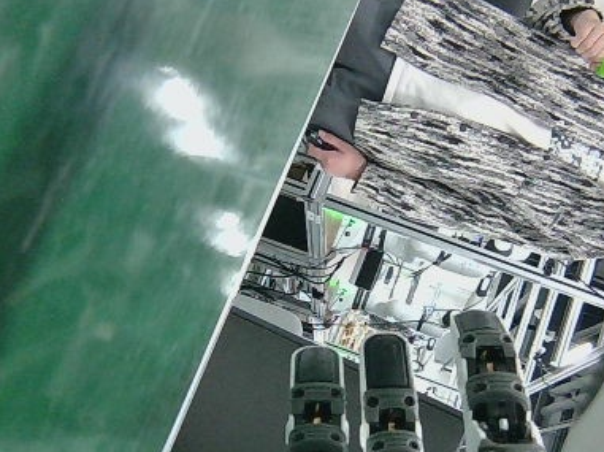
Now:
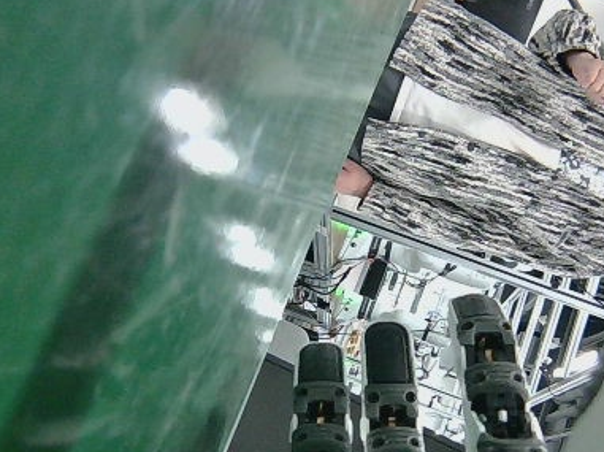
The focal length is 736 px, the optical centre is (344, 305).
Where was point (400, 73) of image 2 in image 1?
[392, 54]
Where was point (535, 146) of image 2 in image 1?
[526, 126]
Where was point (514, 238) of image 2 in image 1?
[507, 220]
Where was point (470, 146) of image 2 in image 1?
[462, 127]
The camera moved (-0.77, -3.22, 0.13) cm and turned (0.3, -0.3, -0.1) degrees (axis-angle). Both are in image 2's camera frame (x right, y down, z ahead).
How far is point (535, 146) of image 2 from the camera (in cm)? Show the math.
Same point in image 1: (526, 126)
Lens distortion: small
With the camera's turn undone = (526, 126) rotated by (-0.3, 0.3, 0.1) degrees = (530, 130)
Disparity in y = 130 - 146 = -16 px
Pixels from centre = 130 - 305 = -175 px
Depth = (focal length * move down - pixels from centre * move ahead) / disparity = (736 * (-3.22) - (-175) * 0.13) / (-16) = (-2369.92 - (-22.75)) / (-16) = -2347.17 / (-16) = 146.7 cm
